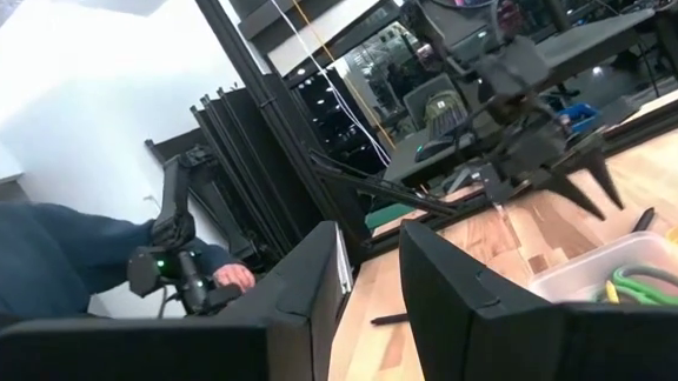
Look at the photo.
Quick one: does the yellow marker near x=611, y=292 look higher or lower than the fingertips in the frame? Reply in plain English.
In the frame, the yellow marker near x=611, y=292 appears lower than the fingertips.

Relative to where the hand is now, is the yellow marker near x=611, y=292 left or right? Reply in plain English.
Pretty sure it's right.

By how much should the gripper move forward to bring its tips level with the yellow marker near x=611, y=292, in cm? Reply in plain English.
19.9 cm along the approach axis.

